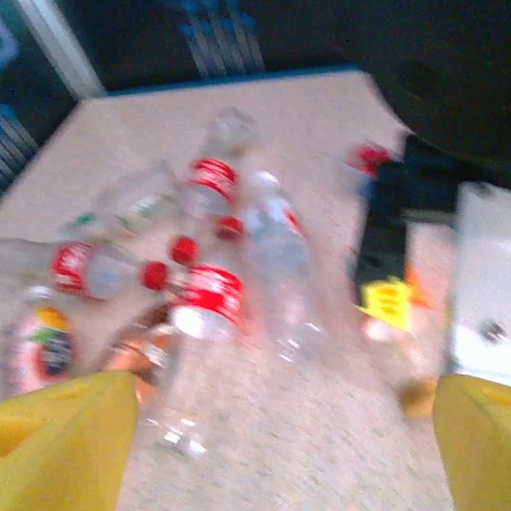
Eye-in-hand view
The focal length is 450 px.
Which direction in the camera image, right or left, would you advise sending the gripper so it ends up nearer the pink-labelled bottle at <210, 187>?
left
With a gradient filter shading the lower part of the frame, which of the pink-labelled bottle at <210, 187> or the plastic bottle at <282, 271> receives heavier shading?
the plastic bottle
